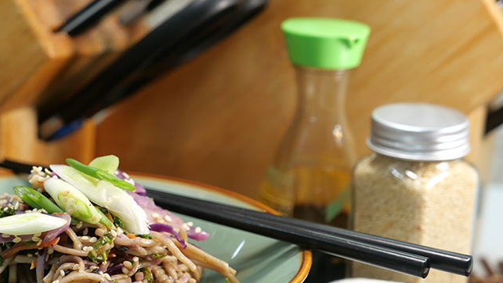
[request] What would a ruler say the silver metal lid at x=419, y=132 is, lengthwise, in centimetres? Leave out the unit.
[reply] 4.8
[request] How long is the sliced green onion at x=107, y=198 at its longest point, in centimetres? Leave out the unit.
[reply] 4.8
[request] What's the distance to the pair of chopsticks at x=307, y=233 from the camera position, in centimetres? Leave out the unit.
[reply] 44.5
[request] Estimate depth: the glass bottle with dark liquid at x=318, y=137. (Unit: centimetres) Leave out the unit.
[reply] 56.7
